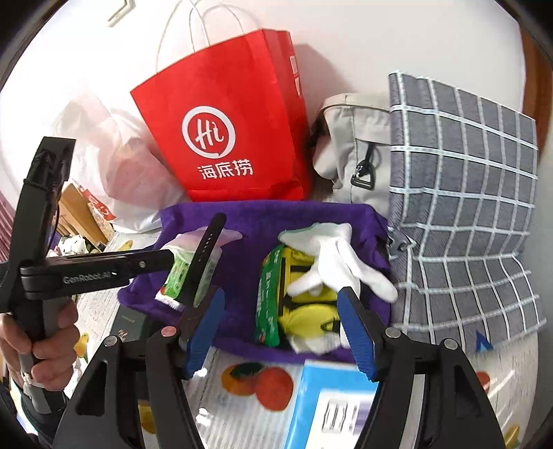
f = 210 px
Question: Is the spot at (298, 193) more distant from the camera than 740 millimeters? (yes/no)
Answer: no

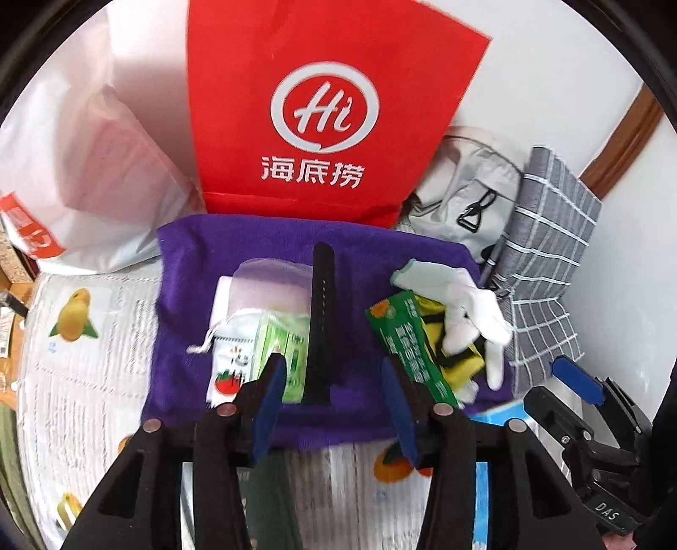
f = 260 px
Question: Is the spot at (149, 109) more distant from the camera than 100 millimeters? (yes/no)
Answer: yes

